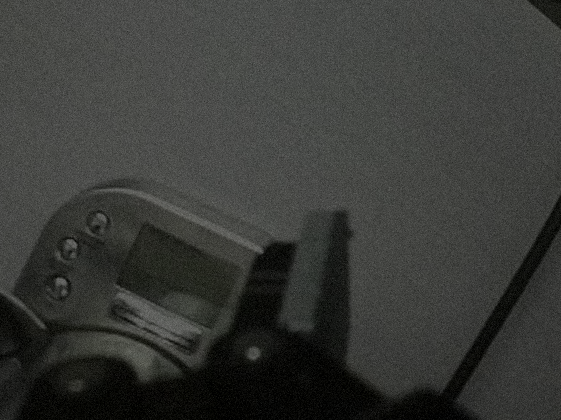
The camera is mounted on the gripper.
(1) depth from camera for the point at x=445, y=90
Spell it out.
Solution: Fifty-six centimetres.
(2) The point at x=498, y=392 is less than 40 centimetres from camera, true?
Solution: No.
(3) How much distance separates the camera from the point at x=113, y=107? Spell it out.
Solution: Sixty-one centimetres.
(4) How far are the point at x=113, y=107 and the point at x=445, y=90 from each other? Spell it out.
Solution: Twenty centimetres.
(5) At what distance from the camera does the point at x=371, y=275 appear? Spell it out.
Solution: Fifty-nine centimetres.
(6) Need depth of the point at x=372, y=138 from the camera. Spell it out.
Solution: Fifty-eight centimetres.
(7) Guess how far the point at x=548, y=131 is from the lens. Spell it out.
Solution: Fifty-five centimetres.
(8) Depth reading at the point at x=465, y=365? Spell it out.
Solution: Fifty-nine centimetres.
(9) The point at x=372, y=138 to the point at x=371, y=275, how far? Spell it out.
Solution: Eight centimetres.
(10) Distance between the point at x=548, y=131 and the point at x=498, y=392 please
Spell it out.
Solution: Sixteen centimetres.
